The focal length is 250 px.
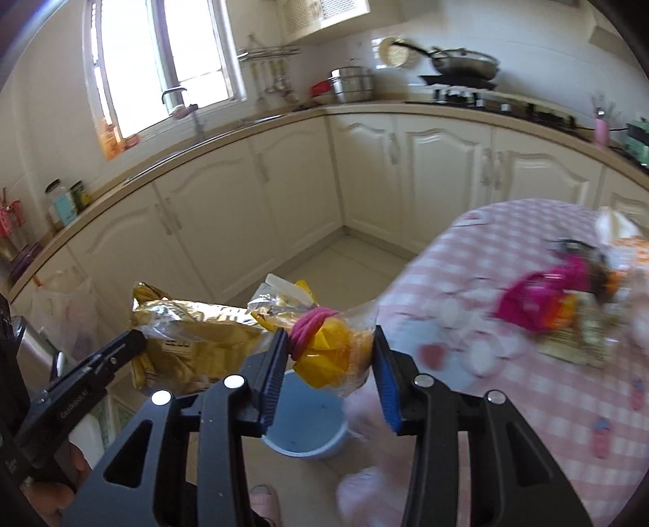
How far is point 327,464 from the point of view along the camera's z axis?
23.81 inches

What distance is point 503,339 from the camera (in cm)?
13.6

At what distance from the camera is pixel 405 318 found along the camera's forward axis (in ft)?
0.557

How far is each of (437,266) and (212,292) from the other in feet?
3.528

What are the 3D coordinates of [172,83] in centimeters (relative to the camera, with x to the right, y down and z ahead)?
(-92.8, -113.1, 95.7)

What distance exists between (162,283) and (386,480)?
1.068 m

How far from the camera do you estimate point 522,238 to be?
0.690 ft

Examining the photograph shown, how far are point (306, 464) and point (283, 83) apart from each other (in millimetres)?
2051

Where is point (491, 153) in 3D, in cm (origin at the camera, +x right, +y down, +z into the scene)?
(54.6, -39.2, 63.1)

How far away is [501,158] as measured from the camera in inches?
24.03

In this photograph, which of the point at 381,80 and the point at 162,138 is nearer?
the point at 162,138

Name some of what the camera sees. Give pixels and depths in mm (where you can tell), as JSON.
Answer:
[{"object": "pink checked table", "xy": [527, 385], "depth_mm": 106}, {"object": "blue bin", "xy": [304, 418], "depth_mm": 698}, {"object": "magenta wrapper", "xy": [544, 296]}, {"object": "pan", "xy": [463, 61]}]

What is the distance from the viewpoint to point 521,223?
22.9 cm

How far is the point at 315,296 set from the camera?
1.191 meters

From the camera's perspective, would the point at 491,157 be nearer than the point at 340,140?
Yes

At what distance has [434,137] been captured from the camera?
2.493 feet

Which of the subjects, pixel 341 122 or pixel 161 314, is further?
pixel 341 122

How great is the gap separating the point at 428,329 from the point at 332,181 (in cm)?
125.1
